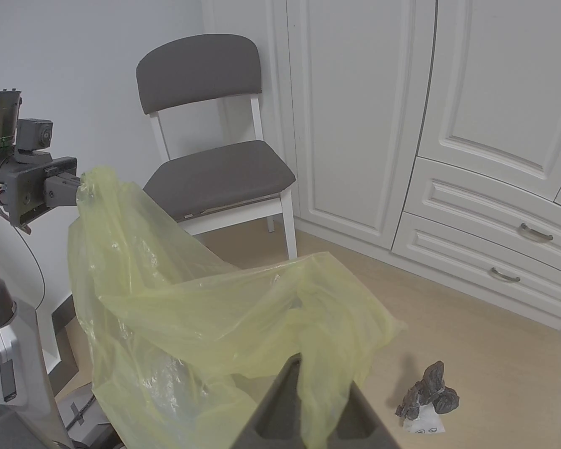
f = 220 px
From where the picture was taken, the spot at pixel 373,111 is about five hundred nineteen millimetres away.
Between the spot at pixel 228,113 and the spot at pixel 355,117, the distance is five hundred forty-three millimetres.
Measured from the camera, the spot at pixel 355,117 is five hundred sixty-one millimetres away.
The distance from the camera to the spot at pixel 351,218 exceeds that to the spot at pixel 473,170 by three hundred forty-nine millimetres.
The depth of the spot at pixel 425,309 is six hundred millimetres.
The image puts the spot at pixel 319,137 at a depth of six hundred seventy-two millimetres.
